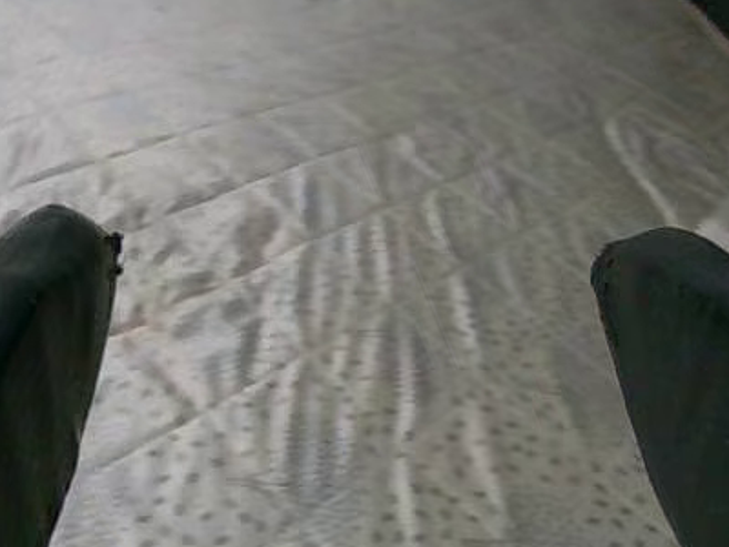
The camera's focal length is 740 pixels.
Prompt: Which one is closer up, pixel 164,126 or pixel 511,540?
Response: pixel 511,540

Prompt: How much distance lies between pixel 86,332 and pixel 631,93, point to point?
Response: about 1080 millimeters

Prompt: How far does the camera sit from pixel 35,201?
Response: about 627 millimeters

